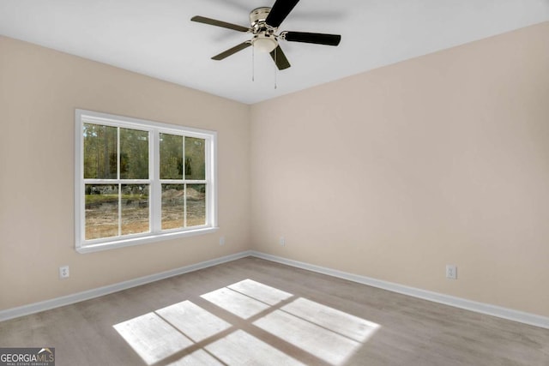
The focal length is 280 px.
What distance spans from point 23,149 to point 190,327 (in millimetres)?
2410

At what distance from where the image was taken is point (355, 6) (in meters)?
2.26

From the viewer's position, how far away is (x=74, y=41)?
9.14ft

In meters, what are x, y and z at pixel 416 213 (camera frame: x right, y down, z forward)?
(1.63, 0.34, 3.18)

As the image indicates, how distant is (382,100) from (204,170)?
2817mm

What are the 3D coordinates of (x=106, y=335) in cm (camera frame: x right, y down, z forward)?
(-142, 130, 236)

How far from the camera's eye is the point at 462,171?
2.88 meters

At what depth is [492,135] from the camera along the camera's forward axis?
272 centimetres

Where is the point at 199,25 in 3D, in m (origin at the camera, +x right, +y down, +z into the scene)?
(-0.68, -1.43, 2.51)

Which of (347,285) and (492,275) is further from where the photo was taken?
(347,285)

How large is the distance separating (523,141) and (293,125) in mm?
2768

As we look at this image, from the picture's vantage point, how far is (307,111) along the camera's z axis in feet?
13.8

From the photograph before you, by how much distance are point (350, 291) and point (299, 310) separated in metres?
0.84

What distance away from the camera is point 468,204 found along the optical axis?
2850 mm

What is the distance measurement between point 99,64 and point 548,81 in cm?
459

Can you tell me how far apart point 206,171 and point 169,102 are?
120cm

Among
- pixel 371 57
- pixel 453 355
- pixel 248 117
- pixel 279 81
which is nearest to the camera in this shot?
pixel 453 355

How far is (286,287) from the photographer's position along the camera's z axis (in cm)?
346

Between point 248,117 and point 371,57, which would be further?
point 248,117

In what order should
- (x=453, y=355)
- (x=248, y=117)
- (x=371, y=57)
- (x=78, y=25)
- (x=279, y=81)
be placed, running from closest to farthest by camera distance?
(x=453, y=355) → (x=78, y=25) → (x=371, y=57) → (x=279, y=81) → (x=248, y=117)

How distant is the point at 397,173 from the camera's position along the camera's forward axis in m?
3.33

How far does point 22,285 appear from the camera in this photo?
2.74 m

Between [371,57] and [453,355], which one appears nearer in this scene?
[453,355]
